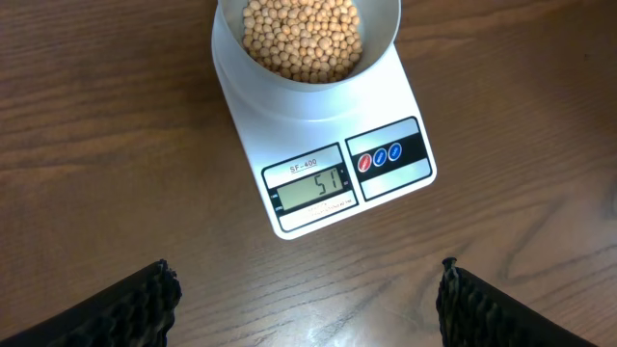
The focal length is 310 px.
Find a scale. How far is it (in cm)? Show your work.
Pixel: (335, 141)
Opposite edges: (237, 129), (402, 69)
Span in pixels = √((402 - 237)² + (129 - 69)²) = 176 px
Real span ≈ 15.0 cm
Depth = focal length · real span / span in pixels = 310 · 15.0 / 176 = 26.4 cm
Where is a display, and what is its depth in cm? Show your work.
Pixel: (320, 184)
Opposite edges: (281, 199), (339, 177)
Span in pixels = √((339 - 281)² + (199 - 177)²) = 62 px
Real span ≈ 5.1 cm
Depth = focal length · real span / span in pixels = 310 · 5.1 / 62 = 25.5 cm
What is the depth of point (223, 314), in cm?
25.3
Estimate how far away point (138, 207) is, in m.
0.250
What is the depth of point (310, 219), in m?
0.255
